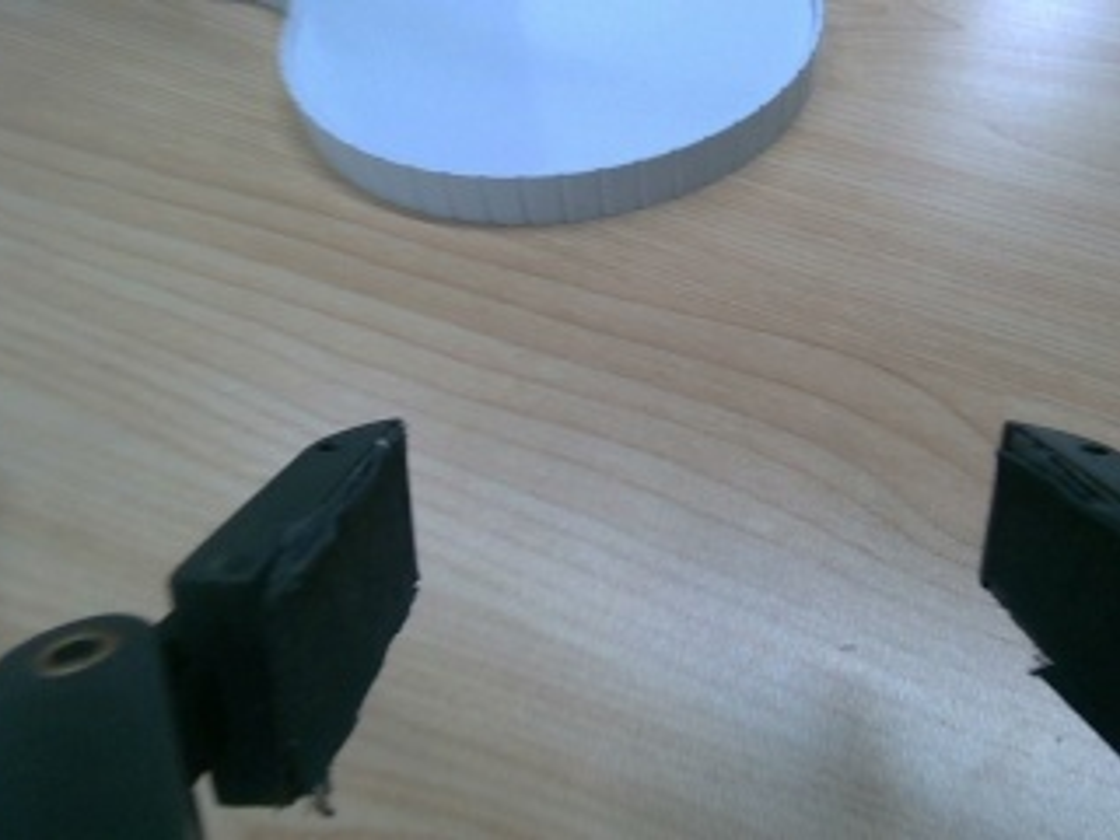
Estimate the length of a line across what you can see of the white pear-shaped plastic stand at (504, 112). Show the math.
Actual size ≈ 14.1 cm
Edges: (302, 112), (796, 112)
Apparent size = 796 - 302 = 494 px
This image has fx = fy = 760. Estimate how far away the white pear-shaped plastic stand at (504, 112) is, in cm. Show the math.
Distance = focal length * actual size / apparent size = 760 * 14.1 / 494 = 21.7 cm
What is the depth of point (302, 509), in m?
0.07
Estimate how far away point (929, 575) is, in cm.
14.6
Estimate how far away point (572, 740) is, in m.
0.13
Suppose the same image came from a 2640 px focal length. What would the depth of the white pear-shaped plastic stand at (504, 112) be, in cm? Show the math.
Distance = focal length * actual size / apparent size = 2640 * 14.1 / 494 = 75.4 cm
